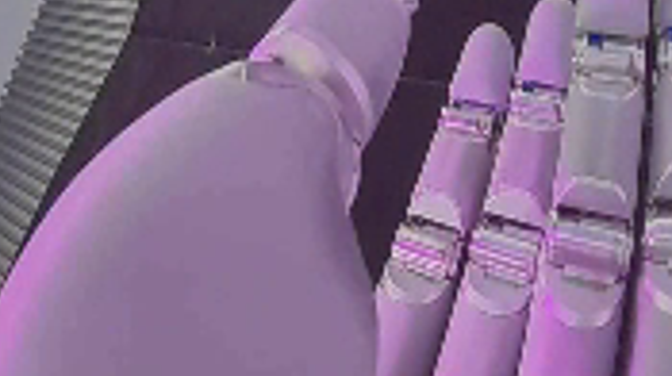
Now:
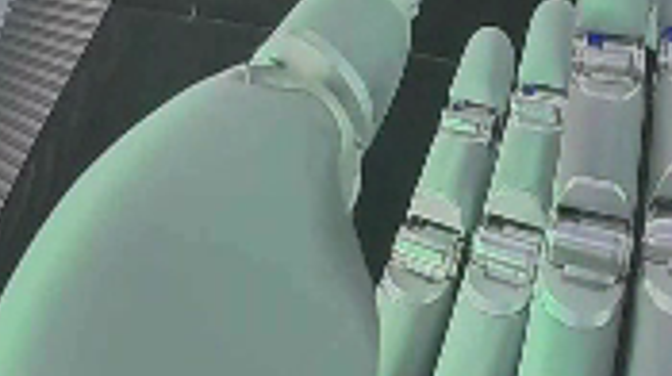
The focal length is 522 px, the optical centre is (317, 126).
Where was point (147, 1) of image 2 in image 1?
[167, 32]
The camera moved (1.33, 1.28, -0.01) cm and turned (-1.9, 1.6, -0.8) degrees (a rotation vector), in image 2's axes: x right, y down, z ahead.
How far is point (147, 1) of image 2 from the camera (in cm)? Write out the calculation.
In image 1: (167, 32)
Lens distortion: too large to triangulate
Depth ≈ 110.9 cm
